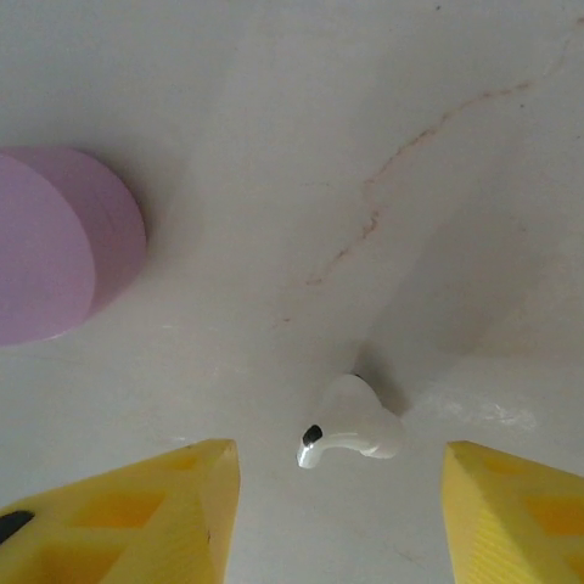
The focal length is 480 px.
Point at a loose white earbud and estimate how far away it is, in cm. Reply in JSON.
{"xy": [351, 433], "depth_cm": 10.9}
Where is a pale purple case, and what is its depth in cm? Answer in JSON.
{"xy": [32, 243], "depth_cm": 9.4}
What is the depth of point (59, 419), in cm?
14.6
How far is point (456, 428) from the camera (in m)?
0.118
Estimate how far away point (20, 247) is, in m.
0.095
